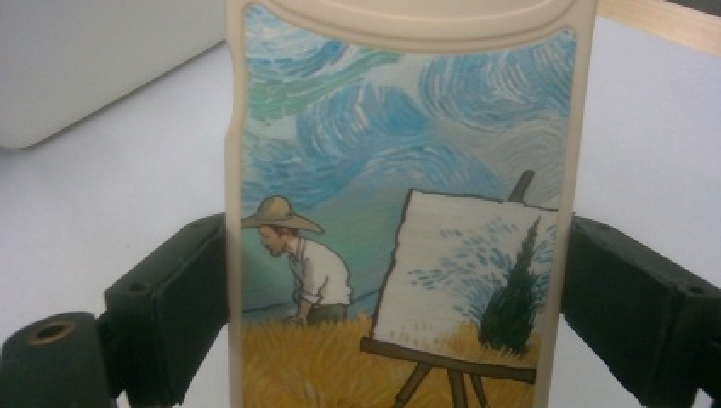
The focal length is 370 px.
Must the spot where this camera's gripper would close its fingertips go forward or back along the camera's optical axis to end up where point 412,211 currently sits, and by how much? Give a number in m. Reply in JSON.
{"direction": "back", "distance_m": 0.040}

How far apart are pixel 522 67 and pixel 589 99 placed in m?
0.212

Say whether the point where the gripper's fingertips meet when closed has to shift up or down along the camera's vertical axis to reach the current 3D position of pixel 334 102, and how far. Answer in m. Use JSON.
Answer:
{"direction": "up", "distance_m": 0.026}

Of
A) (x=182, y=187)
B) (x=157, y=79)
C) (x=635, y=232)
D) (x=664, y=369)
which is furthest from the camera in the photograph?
(x=157, y=79)

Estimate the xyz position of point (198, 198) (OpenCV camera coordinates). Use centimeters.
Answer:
(-9.5, -0.3, 21.7)

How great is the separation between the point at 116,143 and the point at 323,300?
0.238 metres

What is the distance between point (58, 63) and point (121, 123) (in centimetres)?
4.7

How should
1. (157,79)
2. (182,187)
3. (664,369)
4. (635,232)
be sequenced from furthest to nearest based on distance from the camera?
(157,79), (182,187), (635,232), (664,369)

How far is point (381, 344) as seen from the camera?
0.076 m

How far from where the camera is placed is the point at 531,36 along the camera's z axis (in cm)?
6.9

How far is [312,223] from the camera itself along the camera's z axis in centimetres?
7.3

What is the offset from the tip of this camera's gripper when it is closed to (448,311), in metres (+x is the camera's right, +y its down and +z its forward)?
(0.009, 0.015, -0.038)

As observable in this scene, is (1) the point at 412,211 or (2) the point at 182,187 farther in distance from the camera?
(2) the point at 182,187

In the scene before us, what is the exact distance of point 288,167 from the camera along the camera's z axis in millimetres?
71

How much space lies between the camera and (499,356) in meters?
0.077

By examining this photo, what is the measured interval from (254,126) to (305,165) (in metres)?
0.012

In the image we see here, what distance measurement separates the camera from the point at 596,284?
2.90 inches

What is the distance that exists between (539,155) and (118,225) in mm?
222

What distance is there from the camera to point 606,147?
0.218 metres

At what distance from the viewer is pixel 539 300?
7.7cm

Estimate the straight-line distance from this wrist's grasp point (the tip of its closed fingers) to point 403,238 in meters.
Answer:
0.040

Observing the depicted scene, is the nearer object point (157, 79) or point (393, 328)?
point (393, 328)

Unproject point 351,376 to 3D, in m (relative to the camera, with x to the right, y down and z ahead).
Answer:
(-0.002, 0.037, 0.078)

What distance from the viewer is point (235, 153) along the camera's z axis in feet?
0.237

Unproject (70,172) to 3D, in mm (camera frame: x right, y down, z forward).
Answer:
(-185, -20, 234)

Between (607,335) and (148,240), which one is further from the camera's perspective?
(148,240)

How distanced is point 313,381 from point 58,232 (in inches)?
8.24
